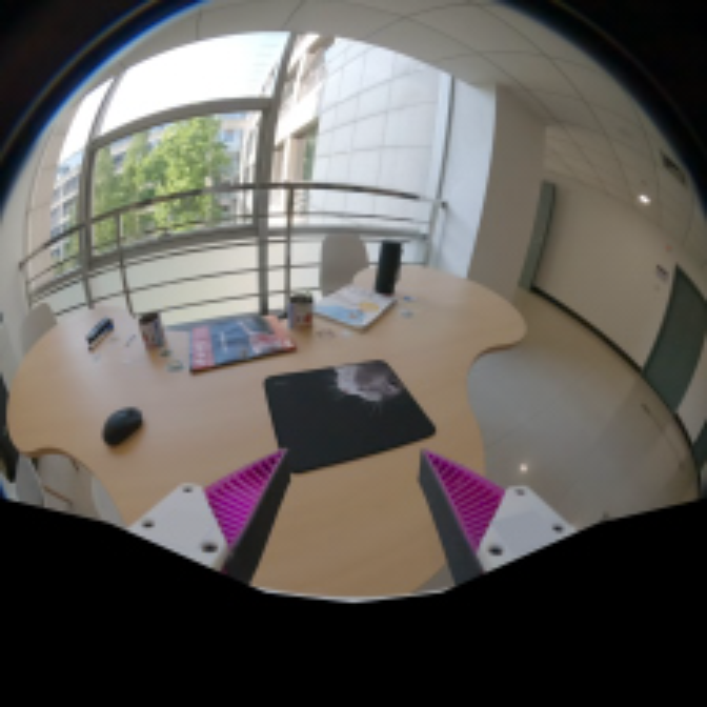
Q1. From where this photo was taken, how far away is the surface at [257, 411]? Answer in m.
A1. 0.50 m

Q2. What's the z-distance of the surface at [525, 165] from the camera? Answer in m.
A2. 1.75 m

Q3. depth from camera for the surface at [588, 317]
Answer in m.
A3. 3.40 m

Q4. Camera-to-surface at [392, 231] range? Answer in m.
A4. 2.30 m

Q5. Kindly provide the distance between the surface at [257, 411] and the surface at [392, 231]. Answer in m.
A5. 2.22 m

Q6. Depth reading at the surface at [197, 181]? Answer in m.
A6. 1.38 m

